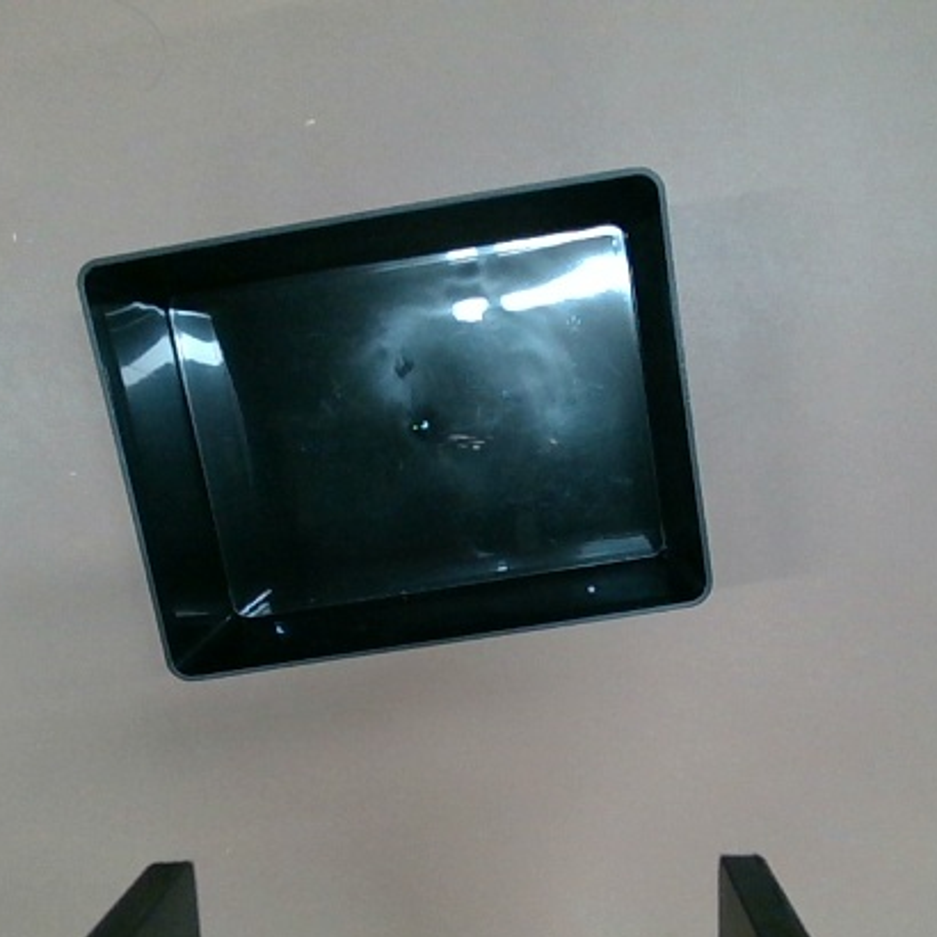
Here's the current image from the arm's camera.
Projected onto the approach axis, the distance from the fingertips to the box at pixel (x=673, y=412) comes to 37.6 cm.
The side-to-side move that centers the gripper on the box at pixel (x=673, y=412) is 10.7 cm right.
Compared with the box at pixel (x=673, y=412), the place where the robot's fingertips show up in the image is lower.
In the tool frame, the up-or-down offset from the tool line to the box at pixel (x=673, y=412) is 10.0 cm up.
